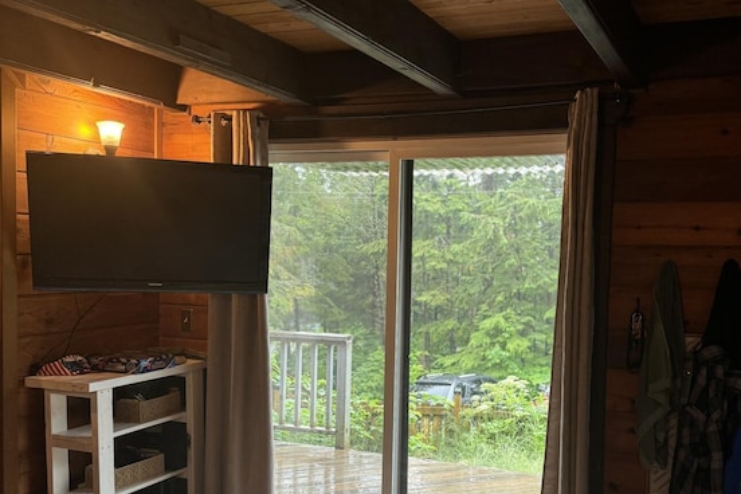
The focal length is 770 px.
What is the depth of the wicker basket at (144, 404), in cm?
346.9
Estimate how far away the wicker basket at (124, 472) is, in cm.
347.5
